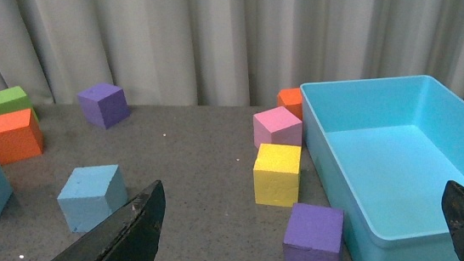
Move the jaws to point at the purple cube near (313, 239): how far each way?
Right 3.6 cm, down 21.3 cm
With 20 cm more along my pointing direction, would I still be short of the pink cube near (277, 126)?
Yes
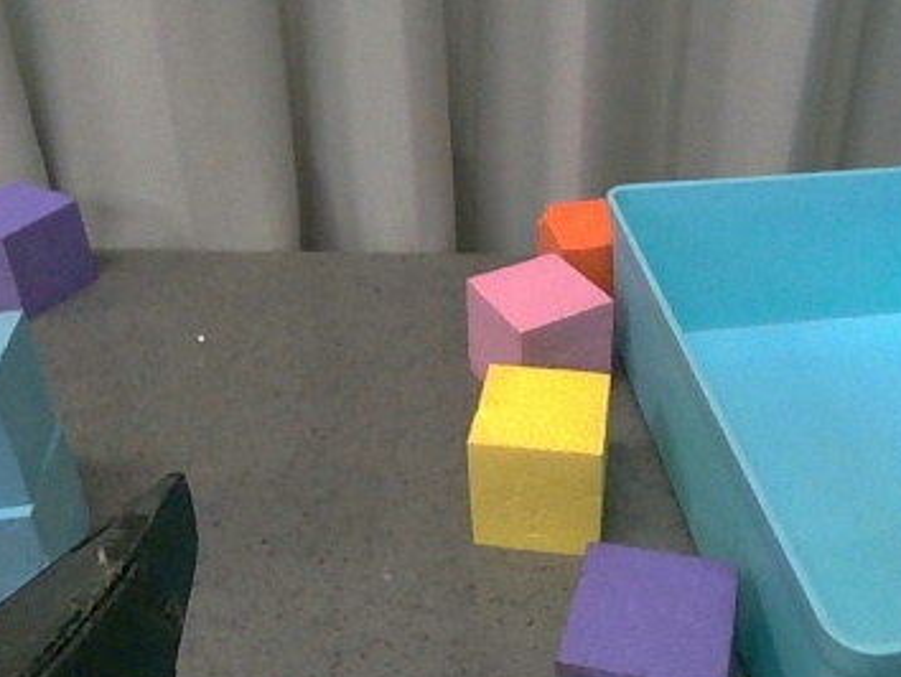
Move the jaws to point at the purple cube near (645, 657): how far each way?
Right 3.8 cm, down 21.3 cm
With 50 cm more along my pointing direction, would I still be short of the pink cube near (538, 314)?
No
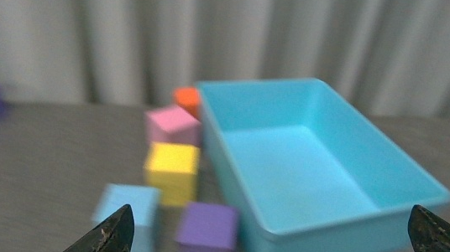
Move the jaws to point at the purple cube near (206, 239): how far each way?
Left 4.0 cm, down 19.0 cm
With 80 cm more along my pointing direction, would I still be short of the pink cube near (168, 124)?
No
